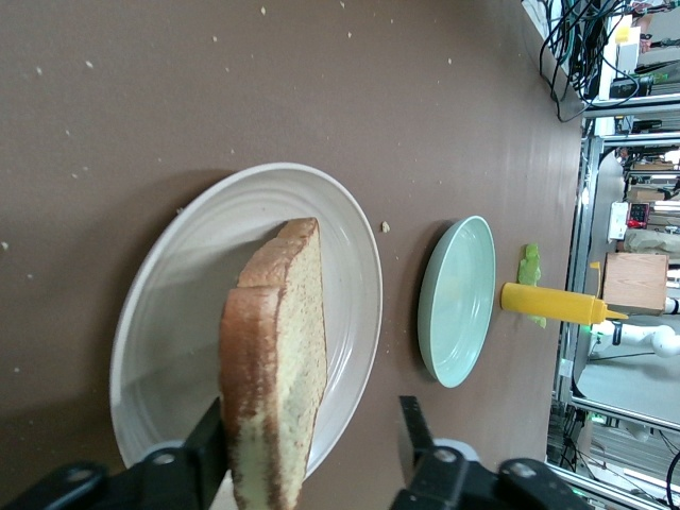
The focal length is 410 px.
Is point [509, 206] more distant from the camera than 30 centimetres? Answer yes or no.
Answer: yes
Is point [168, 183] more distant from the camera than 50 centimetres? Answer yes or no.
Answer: no
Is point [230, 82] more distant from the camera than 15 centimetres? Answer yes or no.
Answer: yes
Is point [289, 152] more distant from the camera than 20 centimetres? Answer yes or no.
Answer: yes
